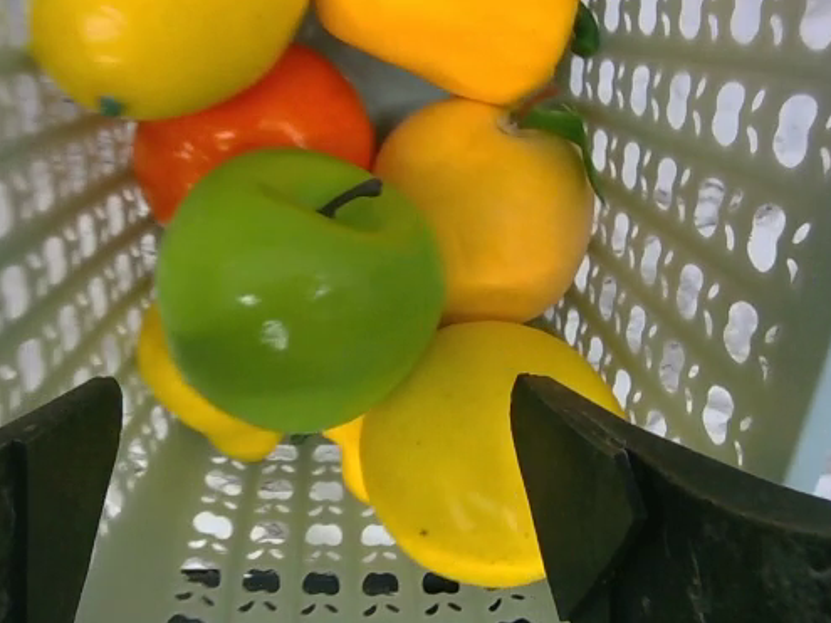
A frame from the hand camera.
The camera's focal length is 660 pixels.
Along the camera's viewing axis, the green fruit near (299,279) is 16 cm out.
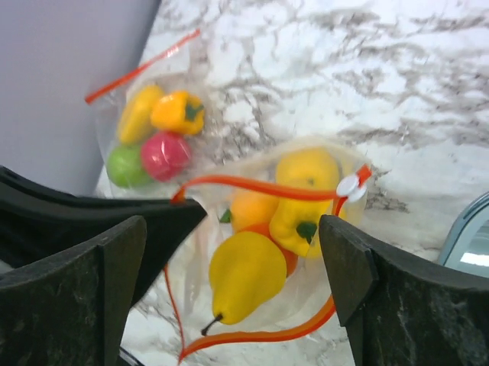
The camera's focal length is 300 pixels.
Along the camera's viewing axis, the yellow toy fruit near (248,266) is 25 cm out.
